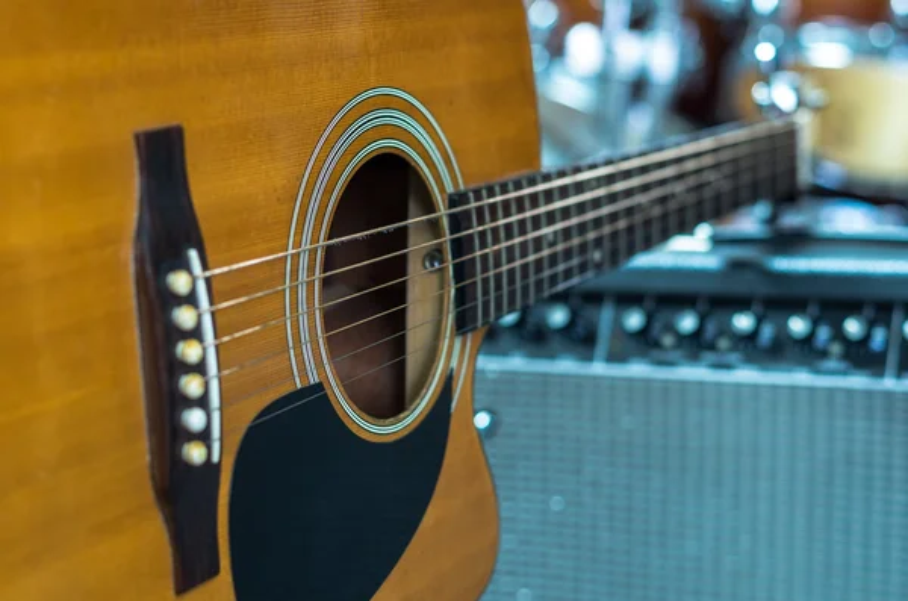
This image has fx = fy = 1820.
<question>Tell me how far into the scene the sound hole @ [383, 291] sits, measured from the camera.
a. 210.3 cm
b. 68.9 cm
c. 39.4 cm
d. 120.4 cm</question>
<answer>b</answer>
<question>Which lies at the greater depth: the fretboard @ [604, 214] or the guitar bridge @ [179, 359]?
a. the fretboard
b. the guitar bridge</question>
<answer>a</answer>
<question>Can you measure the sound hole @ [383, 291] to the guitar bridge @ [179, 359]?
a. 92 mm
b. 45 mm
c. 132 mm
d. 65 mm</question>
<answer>c</answer>
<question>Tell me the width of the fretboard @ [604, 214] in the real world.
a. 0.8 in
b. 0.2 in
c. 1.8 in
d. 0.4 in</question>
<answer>c</answer>
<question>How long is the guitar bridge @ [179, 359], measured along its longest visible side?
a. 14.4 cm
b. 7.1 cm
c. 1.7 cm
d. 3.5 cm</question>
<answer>a</answer>
